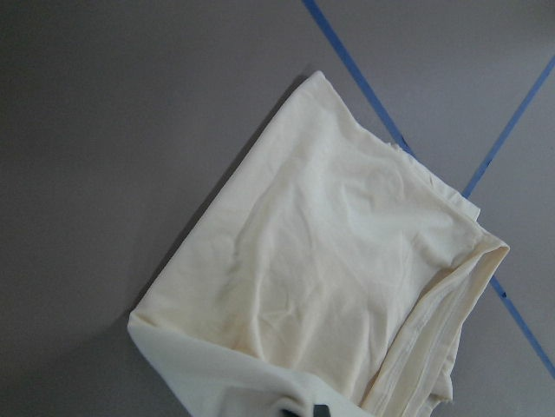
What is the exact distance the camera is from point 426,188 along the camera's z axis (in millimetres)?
375

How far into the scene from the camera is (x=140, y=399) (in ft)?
0.884

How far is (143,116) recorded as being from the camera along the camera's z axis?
267 mm

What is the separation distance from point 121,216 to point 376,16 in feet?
0.907

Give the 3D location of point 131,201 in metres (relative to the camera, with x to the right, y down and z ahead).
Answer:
(-0.096, -0.006, 0.265)

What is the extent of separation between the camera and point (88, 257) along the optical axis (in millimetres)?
253

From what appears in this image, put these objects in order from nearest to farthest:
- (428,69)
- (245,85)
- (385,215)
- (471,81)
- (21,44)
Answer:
1. (21,44)
2. (245,85)
3. (385,215)
4. (428,69)
5. (471,81)

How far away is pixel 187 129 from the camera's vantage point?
0.924 feet

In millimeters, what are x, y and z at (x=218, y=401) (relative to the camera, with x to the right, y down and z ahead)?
(-31, 97, 206)

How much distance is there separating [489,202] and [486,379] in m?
0.192

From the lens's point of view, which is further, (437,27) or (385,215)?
(437,27)

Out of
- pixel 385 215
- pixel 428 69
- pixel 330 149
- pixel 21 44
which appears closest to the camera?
pixel 21 44

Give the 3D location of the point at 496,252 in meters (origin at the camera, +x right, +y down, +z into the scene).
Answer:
(0.231, 0.044, 0.426)

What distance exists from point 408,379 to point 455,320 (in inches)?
3.28

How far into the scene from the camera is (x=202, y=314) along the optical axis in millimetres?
285

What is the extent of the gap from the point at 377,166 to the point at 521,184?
0.726 feet

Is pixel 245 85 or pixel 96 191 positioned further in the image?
pixel 245 85

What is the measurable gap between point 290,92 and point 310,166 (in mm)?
60

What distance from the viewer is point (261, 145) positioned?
306mm

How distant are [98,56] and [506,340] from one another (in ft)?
1.604

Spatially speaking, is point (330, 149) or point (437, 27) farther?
point (437, 27)

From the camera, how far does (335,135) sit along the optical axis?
1.101ft

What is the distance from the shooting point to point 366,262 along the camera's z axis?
0.353 metres
